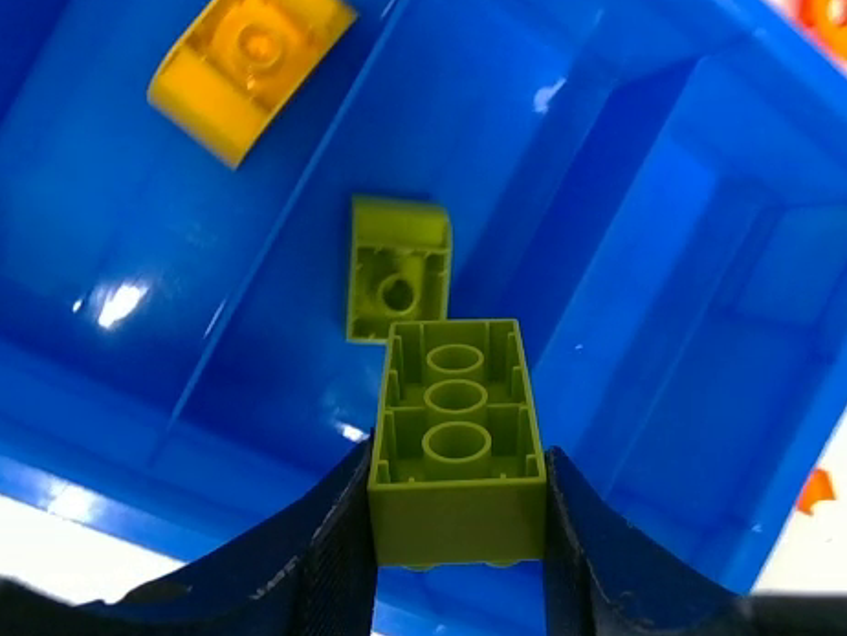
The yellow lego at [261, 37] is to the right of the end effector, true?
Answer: No
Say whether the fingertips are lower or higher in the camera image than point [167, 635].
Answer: Higher
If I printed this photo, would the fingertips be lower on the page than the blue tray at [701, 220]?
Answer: Yes
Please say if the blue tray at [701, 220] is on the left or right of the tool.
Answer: Right
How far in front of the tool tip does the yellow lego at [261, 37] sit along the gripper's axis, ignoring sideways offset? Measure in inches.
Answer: Around 5.0 inches
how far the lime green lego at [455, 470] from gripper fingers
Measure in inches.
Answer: Around 0.7 inches
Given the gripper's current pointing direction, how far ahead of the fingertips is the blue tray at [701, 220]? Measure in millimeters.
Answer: Around 152 millimeters
